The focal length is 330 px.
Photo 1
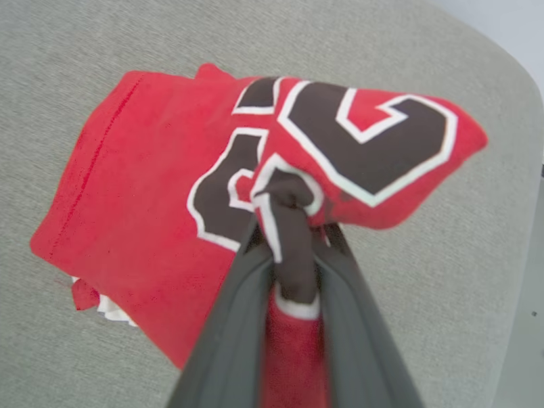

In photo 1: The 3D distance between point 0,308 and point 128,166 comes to 12.2cm.
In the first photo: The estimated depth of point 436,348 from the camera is 26.6cm.
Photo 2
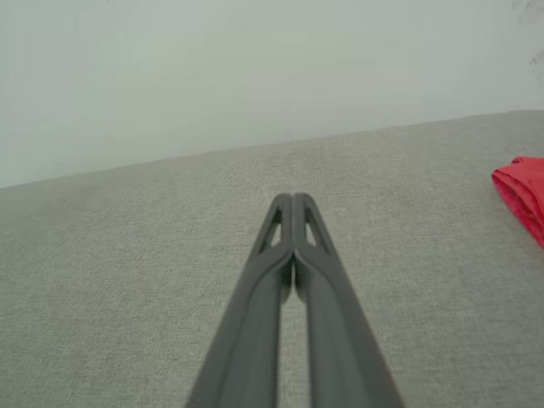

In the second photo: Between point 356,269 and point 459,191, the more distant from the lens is point 459,191.
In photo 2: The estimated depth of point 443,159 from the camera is 34.6cm.
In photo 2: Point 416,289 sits 22.3cm from the camera.
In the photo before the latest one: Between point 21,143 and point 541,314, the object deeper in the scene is point 541,314.
